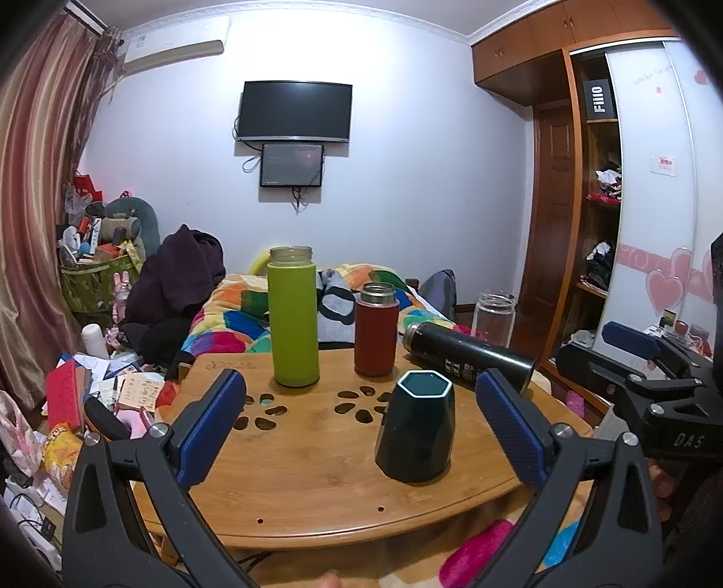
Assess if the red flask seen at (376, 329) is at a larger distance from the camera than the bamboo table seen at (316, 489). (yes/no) Yes
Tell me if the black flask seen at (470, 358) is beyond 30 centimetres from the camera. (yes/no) Yes
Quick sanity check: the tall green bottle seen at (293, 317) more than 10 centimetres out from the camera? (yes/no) Yes
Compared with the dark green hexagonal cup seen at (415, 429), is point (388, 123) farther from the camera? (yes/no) Yes
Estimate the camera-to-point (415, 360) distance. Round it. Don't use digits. Forty-five centimetres
